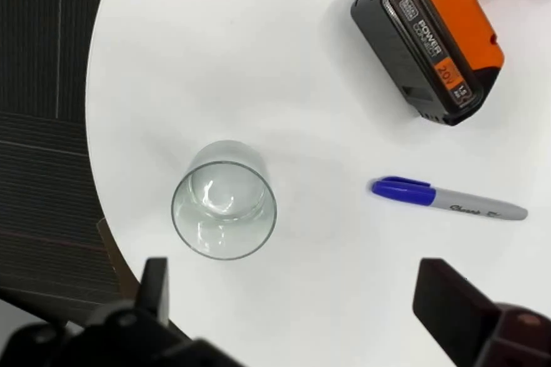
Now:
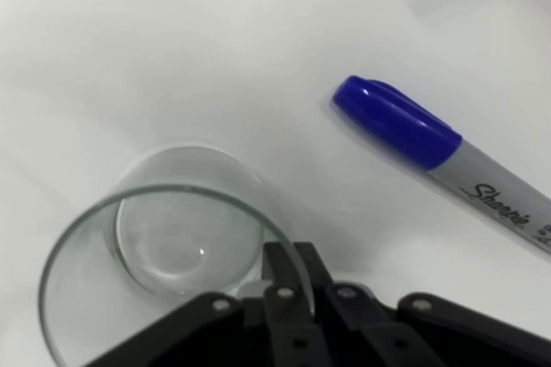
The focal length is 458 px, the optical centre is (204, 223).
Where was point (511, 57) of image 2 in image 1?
[446, 146]
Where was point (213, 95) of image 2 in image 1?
[316, 206]
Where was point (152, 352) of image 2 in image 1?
on the gripper
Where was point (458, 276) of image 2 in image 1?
[460, 242]
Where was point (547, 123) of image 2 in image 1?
[474, 166]
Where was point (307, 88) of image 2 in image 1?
[358, 189]
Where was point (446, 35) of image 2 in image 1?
[413, 147]
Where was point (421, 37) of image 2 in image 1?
[402, 151]
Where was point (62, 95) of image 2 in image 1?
[247, 230]
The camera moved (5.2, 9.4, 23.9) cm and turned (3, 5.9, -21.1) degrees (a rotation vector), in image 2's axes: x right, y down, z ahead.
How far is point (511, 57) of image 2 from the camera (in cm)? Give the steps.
In image 1: (446, 146)
Lens distortion: small
Corrected for the turn = (446, 146) rotated by (-3, -5.9, 21.1) degrees = (395, 252)
Shift in y = 252 - 57 = 195 px
Pixels from centre = 252 - 223 = 29 px
Depth = (focal length * move down - pixels from centre * move ahead) / shift = (458 * 9.4 - 29 * 23.9) / 195 = (4305.2 - 693.1) / 195 = 3612.1 / 195 = 18.5 cm
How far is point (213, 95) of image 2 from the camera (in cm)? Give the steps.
In image 1: (316, 206)
Lens distortion: small
Corrected for the turn = (316, 206) rotated by (-3, -5.9, 21.1) degrees = (263, 262)
Shift in y = 262 - 95 = 167 px
Pixels from centre = 262 - 223 = 39 px
Depth = (focal length * move down - pixels from centre * move ahead) / shift = (458 * 9.4 - 39 * 23.9) / 167 = (4305.2 - 932.1) / 167 = 3373.1 / 167 = 20.2 cm
